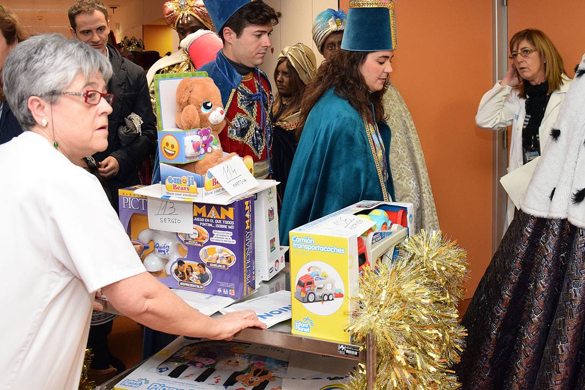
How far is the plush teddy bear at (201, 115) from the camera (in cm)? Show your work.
Endpoints: (193, 77), (203, 175)
True span ≈ 27.5 cm
Span in pixels = √((203 − 193)² + (175 − 77)²) = 99 px
Focal length ≈ 650 px
Distance = focal length × true span ÷ span in pixels = 650 × 27.5 ÷ 99 = 180.6 cm
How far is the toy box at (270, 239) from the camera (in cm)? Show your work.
Endpoints: (268, 179), (269, 280)
True span ≈ 28.9 cm
Span in pixels = √((269 − 268)² + (280 − 179)²) = 101 px
Distance = focal length × true span ÷ span in pixels = 650 × 28.9 ÷ 101 = 186.0 cm
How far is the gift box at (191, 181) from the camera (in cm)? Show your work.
Endpoints: (160, 176), (223, 190)
True span ≈ 17.4 cm
Span in pixels = √((223 − 160)² + (190 − 176)²) = 65 px
Distance = focal length × true span ÷ span in pixels = 650 × 17.4 ÷ 65 = 174.0 cm
